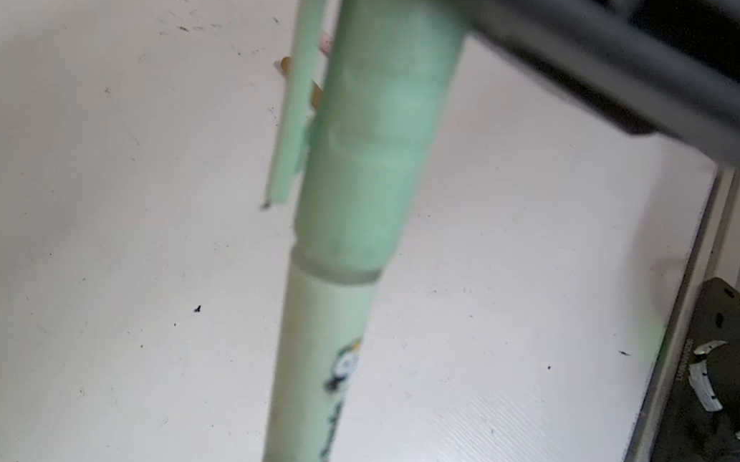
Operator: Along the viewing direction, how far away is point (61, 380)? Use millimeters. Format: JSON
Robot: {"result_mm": 261}
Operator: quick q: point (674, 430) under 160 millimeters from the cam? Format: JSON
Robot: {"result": false}
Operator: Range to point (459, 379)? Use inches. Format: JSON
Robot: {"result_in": 14.3}
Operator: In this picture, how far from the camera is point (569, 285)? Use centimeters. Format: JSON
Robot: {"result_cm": 44.0}
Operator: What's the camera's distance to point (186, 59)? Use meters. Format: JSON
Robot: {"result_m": 0.398}
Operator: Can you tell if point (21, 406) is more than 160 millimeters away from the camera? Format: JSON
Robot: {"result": true}
